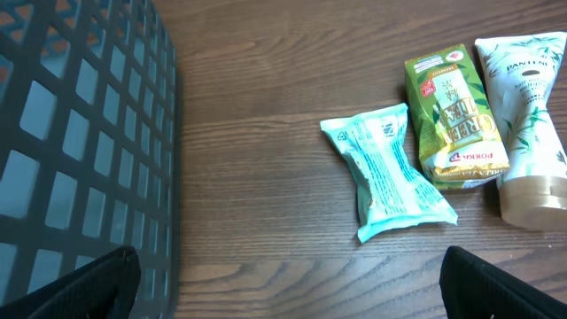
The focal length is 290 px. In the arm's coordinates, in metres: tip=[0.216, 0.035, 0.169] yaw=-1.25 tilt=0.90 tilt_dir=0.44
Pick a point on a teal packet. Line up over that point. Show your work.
Teal packet: pixel (402, 203)
Where the gripper would land: (311, 282)
Gap right in the image ≈ 0.080 m
Gap up in the image ≈ 0.059 m
Image right, in the arm's axes = (cos(yaw), sin(yaw)) = (cos(-1.25), sin(-1.25)) = (0.315, -0.949)
Image up, in the arm's axes = (-sin(yaw), cos(yaw)) = (0.949, 0.315)
Move = gap right × image right + gap up × image up = 0.080 × (0.315, -0.949) + 0.059 × (0.949, 0.315) = (0.081, -0.057) m
Goal = tip + move = (0.216, 0.035) + (0.081, -0.057) = (0.297, -0.022) m
Distance to move = √(0.081² + (-0.057)²) = 0.099 m
Lined up before the move (within 0.02 m)? 0.099 ≥ 0.02, so no
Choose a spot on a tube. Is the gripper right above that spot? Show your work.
Tube: pixel (520, 58)
Where the gripper would land: (311, 282)
Gap right in the image ≈ 0.208 m
Gap up in the image ≈ 0.195 m
Image right, in the arm's axes = (cos(yaw), sin(yaw)) = (cos(-1.25), sin(-1.25)) = (0.315, -0.949)
Image up, in the arm's axes = (-sin(yaw), cos(yaw)) = (0.949, 0.315)
Move = gap right × image right + gap up × image up = 0.208 × (0.315, -0.949) + 0.195 × (0.949, 0.315) = (0.251, -0.136) m
Goal = tip + move = (0.216, 0.035) + (0.251, -0.136) = (0.467, -0.101) m
Distance to move = √(0.251² + (-0.136)²) = 0.285 m
Lined up (within 0.02 m)? 0.285 ≥ 0.02, so no
